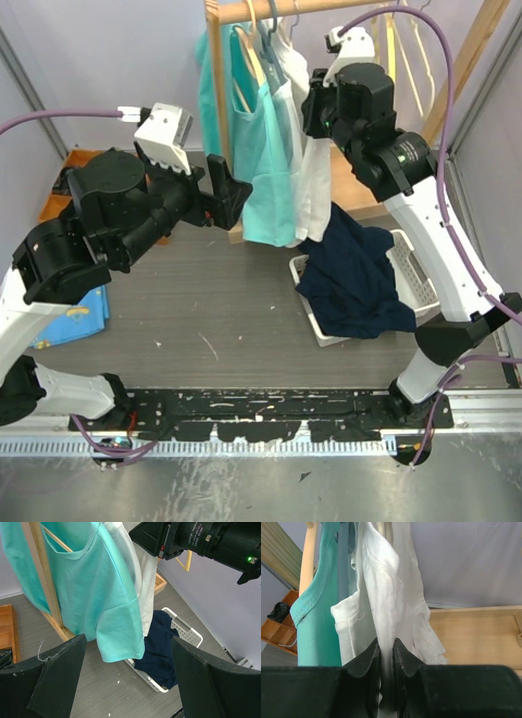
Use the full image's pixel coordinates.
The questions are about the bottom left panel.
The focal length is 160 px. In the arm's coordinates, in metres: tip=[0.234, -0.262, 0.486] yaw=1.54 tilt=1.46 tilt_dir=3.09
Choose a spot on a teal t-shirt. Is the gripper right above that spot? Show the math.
Teal t-shirt: at (98, 591)
Going straight down, the gripper lands at: (100, 700)
Error right in the picture ≈ -0.041 m
Error up in the picture ≈ 0.152 m
Picture right, in the arm's axes = (cos(yaw), sin(yaw)) = (cos(1.54), sin(1.54)) = (0.031, 1.000)
Picture up, in the arm's axes = (-sin(yaw), cos(yaw)) = (-1.000, 0.031)
Move = error right × picture right + error up × picture up = -0.041 × (0.031, 1.000) + 0.152 × (-1.000, 0.031) = (-0.153, -0.036) m
Goal = tip + move = (0.234, -0.262) + (-0.153, -0.036) = (0.081, -0.298) m
Length of the move = √((-0.153)² + (-0.036)²) = 0.157 m
Lined up (within 0.02 m)? 0.157 ≥ 0.02, so no
